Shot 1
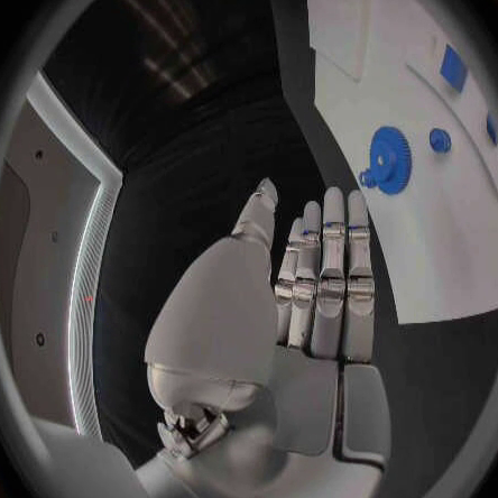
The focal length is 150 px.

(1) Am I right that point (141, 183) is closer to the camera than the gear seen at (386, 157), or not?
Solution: no
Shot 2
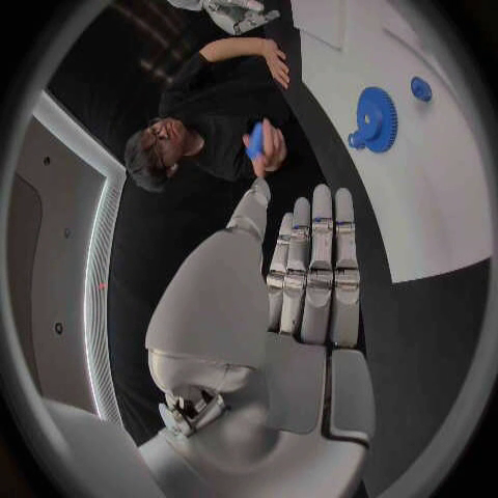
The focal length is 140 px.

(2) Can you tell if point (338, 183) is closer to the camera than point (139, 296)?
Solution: yes
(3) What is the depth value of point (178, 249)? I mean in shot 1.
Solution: About 90.5 cm.
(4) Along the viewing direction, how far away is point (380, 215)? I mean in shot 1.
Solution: Somewhere near 16.1 cm.
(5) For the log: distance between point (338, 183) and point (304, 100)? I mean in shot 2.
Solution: Straight line: 19.1 cm.
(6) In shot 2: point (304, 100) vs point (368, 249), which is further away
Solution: Point (304, 100) is deeper.
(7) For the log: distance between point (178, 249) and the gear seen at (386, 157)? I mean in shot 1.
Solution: Roughly 98.4 cm in a straight line.
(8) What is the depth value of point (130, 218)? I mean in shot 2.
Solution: About 105.8 cm.
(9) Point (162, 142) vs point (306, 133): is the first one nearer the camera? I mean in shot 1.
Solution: no
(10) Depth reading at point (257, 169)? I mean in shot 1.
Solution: Around 89.7 cm.
